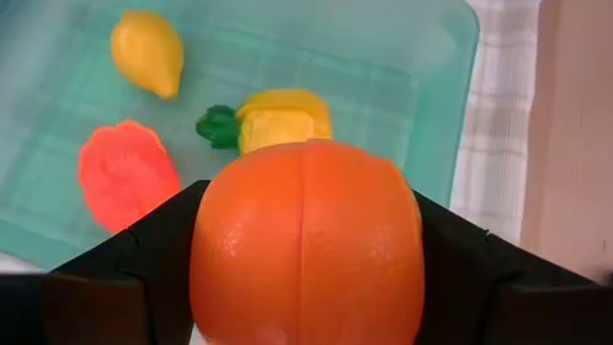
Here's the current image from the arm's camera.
Suppose both were swapped for identical balls at the same spots. Which ball would appear larger, the yellow lemon or the orange seen at (307, 243)?
The orange
If the yellow lemon were pushed sideways toward the image's nearest edge, would it go left or right?
Left
Does moving the yellow lemon a short way to the left in the image take it farther from the orange seen at (307, 243)?
Yes
Viewed upside down, would the yellow lemon look lower in the photo than the orange seen at (307, 243)?
Yes
Measuring distance in pixels from the image's bottom edge, which of the orange seen at (307, 243) or the teal tupperware is farther?
The teal tupperware
